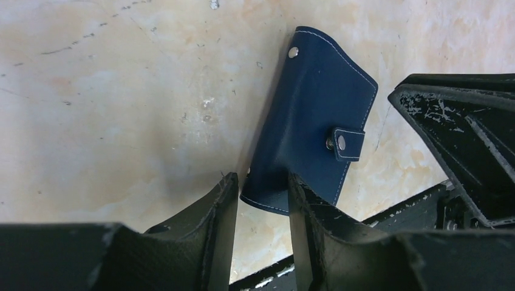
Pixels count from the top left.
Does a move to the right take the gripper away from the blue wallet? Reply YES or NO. NO
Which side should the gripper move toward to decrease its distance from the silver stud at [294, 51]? right
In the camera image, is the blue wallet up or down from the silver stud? down
